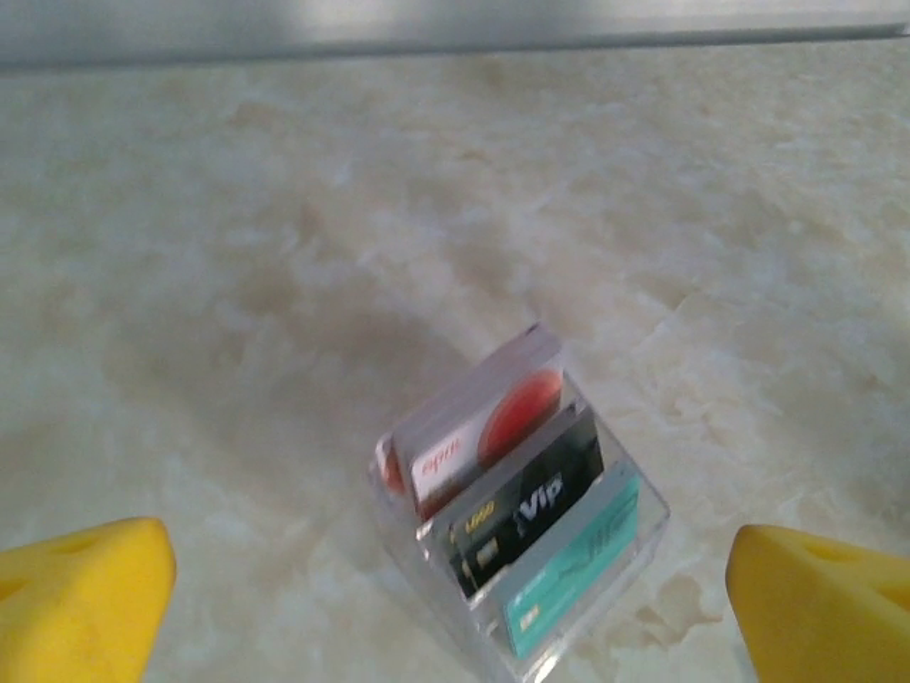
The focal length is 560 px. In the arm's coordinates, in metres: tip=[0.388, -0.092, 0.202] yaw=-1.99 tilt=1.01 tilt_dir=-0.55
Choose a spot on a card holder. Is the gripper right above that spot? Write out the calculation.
Card holder: pixel (514, 626)
Going straight down, the gripper lands at: (367, 629)
Offset right in the picture ≈ 0.057 m
Offset up in the picture ≈ -0.001 m
Picture right, in the arm's axes = (cos(yaw), sin(yaw)) = (cos(-1.99), sin(-1.99)) = (-0.407, -0.913)
Picture up, in the arm's axes = (-sin(yaw), cos(yaw)) = (0.913, -0.407)
Move = offset right × picture right + offset up × picture up = 0.057 × (-0.407, -0.913) + (-0.001) × (0.913, -0.407) = (-0.024, -0.052) m
Goal = tip + move = (0.388, -0.092) + (-0.024, -0.052) = (0.364, -0.144) m
Length of the move = √((-0.024)² + (-0.052)²) = 0.057 m
Lined up (within 0.02 m)? 0.057 ≥ 0.02, so no
